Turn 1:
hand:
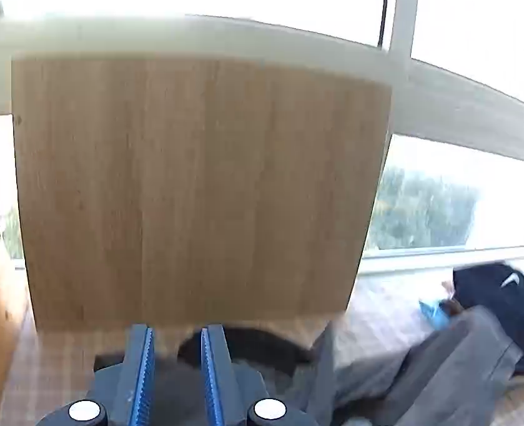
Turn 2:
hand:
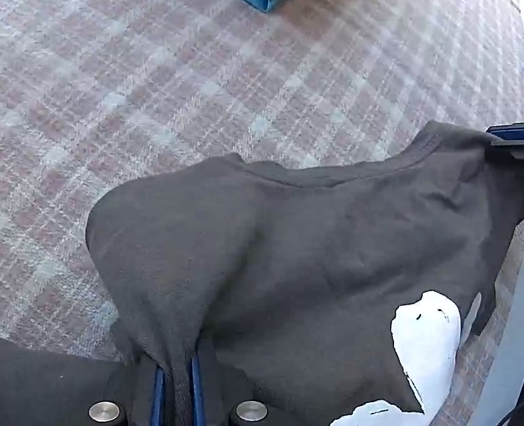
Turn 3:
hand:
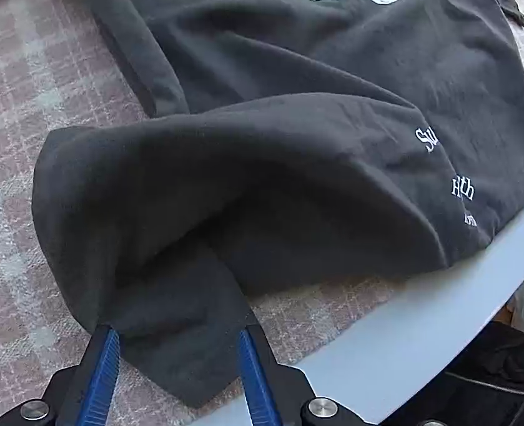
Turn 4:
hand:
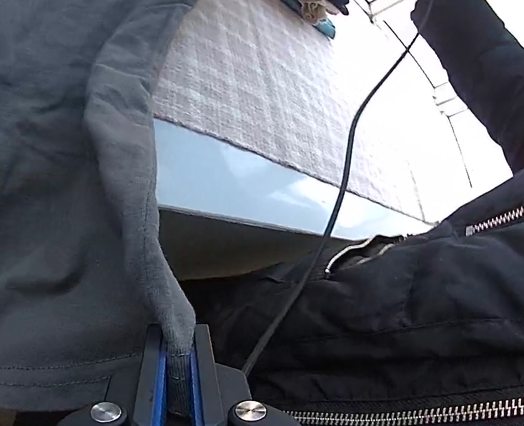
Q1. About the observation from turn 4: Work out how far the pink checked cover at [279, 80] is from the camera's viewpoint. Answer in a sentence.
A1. I'd estimate 16.8 inches.

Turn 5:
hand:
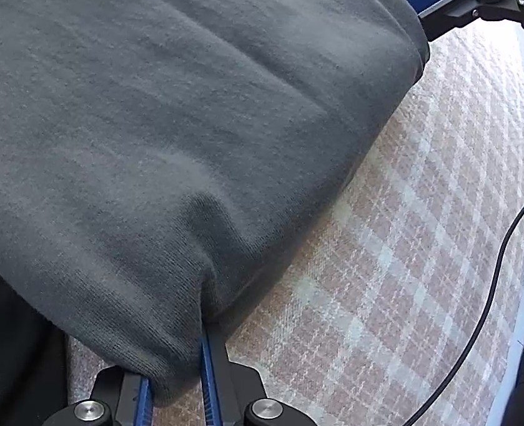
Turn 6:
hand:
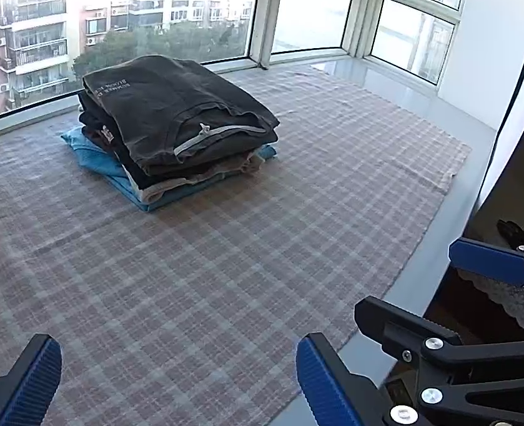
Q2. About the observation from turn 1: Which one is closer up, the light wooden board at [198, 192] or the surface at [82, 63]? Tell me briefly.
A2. The surface at [82, 63].

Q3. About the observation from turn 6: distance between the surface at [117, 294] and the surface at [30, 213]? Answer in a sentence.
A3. I'd say 7.8 inches.

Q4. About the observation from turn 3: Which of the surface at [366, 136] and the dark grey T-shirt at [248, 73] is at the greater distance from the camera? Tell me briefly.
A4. The dark grey T-shirt at [248, 73], by depth.

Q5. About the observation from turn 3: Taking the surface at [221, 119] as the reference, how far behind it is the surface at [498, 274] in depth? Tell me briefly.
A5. 4.7 inches, approximately.

